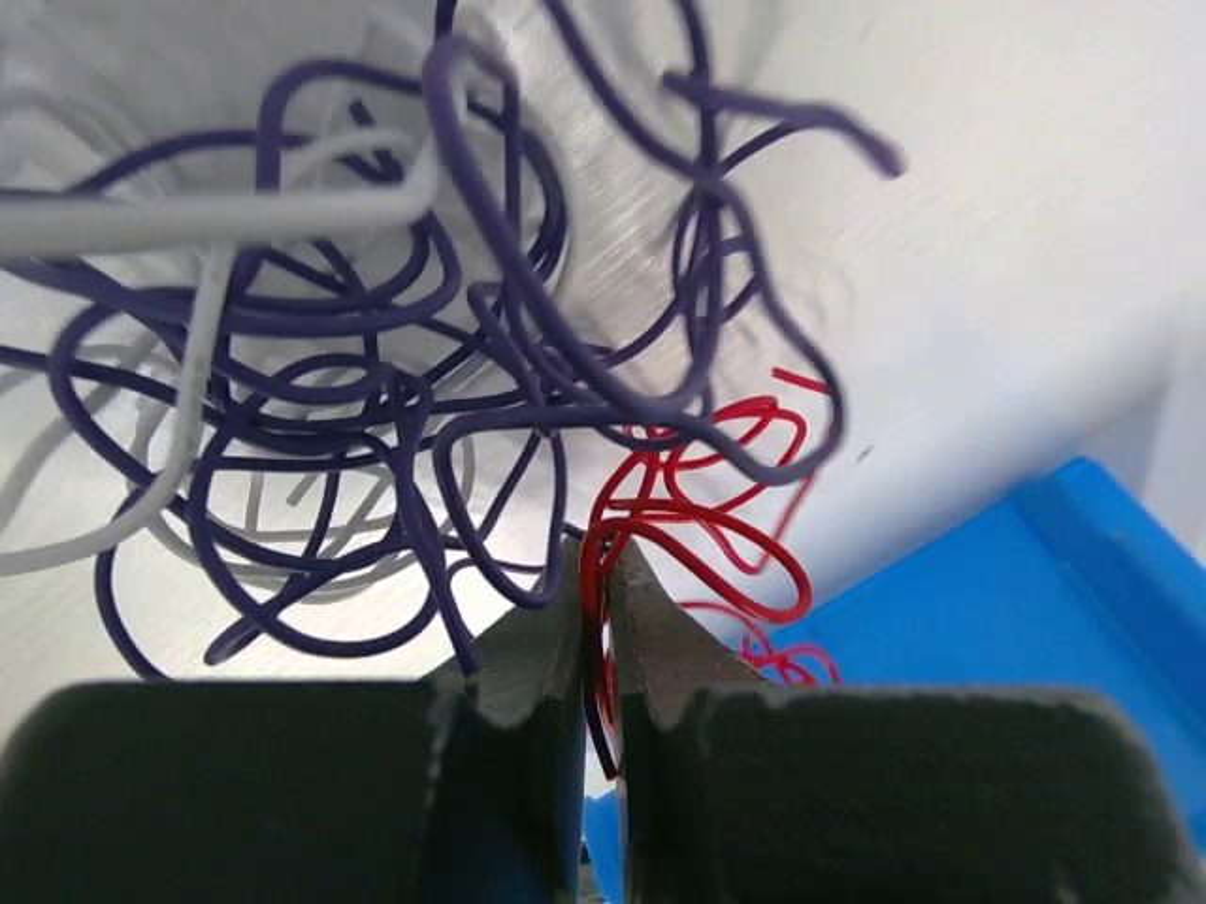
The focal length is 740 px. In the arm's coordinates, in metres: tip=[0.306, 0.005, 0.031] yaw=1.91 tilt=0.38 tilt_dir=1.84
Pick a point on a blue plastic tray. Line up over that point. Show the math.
Blue plastic tray: at (1065, 588)
Where the gripper would land: (570, 484)
Gap right in the picture ~ 0.149 m
Gap up in the picture ~ -0.081 m
Picture right, in the arm's axes = (cos(yaw), sin(yaw)) = (cos(1.91), sin(1.91)) = (-0.333, 0.943)
Picture up, in the arm's axes = (-sin(yaw), cos(yaw)) = (-0.943, -0.333)
Move = gap right * picture right + gap up * picture up = 0.149 * (-0.333, 0.943) + (-0.081) * (-0.943, -0.333) = (0.027, 0.167) m
Target = tip + move = (0.306, 0.005) + (0.027, 0.167) = (0.333, 0.172) m
Distance to move = sqrt(0.027**2 + 0.167**2) = 0.169 m
Already lined up (within 0.02 m)? 0.169 >= 0.02, so no
